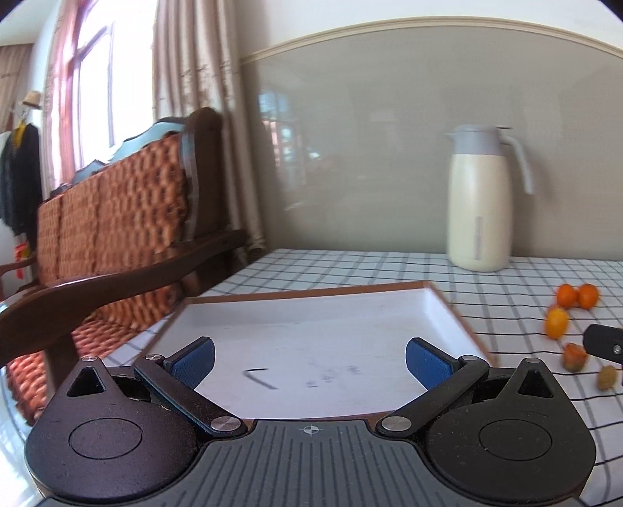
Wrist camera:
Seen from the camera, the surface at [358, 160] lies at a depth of 65.4 cm.
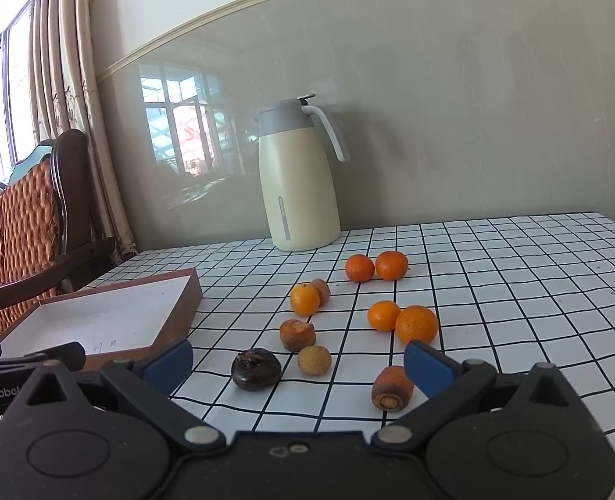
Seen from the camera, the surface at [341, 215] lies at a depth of 70.4 cm.
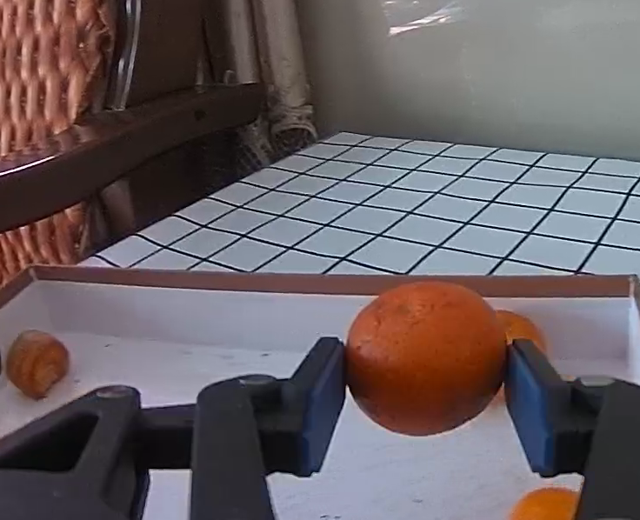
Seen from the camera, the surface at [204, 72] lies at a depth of 70.9 cm.
